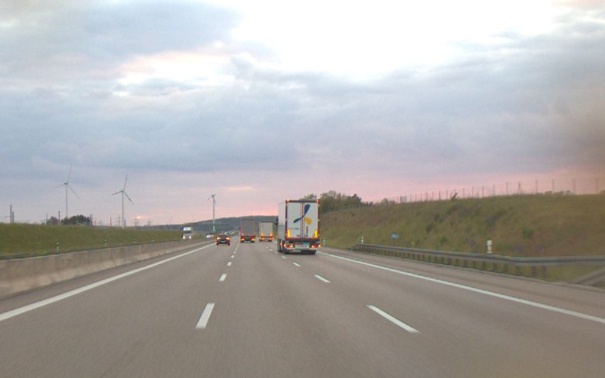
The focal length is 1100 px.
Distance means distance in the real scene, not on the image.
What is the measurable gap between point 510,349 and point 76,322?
24.6ft

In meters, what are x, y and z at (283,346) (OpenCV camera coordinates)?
(-0.25, 2.05, 14.95)

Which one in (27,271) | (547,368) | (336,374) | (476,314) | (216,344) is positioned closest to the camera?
(336,374)

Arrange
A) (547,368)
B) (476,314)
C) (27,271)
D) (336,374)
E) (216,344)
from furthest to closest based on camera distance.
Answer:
(27,271)
(476,314)
(216,344)
(547,368)
(336,374)

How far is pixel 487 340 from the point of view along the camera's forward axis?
16377mm

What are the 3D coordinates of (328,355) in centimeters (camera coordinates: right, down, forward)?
(32, 201, 1391)

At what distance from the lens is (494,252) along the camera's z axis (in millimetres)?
52994

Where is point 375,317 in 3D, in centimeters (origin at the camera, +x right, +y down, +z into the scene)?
(136, 229, 2058)

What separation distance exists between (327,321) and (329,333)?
7.45 ft

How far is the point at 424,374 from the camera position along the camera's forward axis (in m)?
12.1

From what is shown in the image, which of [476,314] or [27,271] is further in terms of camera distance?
[27,271]

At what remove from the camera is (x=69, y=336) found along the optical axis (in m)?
16.2

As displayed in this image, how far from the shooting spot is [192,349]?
1458 centimetres

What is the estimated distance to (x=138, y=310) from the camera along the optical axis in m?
21.7

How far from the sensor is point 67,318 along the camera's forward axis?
63.5ft

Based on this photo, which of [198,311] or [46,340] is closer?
[46,340]

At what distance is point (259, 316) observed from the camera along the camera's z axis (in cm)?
2054

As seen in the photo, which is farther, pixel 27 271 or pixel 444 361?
pixel 27 271

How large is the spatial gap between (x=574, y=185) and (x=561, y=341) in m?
56.1

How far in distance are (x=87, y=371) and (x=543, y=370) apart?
16.8ft

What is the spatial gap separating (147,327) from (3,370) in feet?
19.1

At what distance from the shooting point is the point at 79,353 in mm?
13923

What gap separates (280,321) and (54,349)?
5.72 meters
